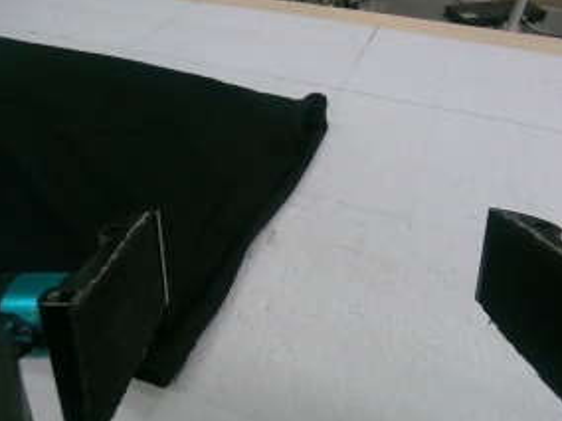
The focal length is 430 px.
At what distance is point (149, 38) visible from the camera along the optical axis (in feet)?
1.340

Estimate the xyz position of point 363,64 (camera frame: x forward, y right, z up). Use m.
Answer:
(0.368, 0.070, 0.124)

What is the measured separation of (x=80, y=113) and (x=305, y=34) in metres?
0.221

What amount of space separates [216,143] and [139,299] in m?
0.199

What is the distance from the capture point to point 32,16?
450mm

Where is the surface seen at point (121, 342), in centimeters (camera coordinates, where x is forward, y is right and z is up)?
(7.8, -3.0, -2.5)

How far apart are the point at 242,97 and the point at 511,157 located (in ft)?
0.611

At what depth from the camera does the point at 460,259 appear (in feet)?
0.711

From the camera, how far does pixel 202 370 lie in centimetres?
17.5

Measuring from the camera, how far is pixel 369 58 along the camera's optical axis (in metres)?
0.375

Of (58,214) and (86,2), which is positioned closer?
(58,214)

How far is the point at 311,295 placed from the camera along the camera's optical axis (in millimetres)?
202

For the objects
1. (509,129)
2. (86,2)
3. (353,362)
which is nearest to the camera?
(353,362)

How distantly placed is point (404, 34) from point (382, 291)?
0.300 meters

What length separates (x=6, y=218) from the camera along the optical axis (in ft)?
0.760

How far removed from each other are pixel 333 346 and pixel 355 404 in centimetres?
2.5

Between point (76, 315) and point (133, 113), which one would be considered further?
point (133, 113)

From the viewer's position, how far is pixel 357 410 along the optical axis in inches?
6.48

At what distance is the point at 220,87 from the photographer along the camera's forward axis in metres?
0.324

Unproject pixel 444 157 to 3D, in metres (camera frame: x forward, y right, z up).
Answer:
(0.277, 0.105, 0.034)

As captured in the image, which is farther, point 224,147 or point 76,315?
point 224,147

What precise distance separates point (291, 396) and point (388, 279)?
74 mm

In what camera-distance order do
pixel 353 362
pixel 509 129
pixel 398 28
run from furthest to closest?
pixel 398 28, pixel 509 129, pixel 353 362
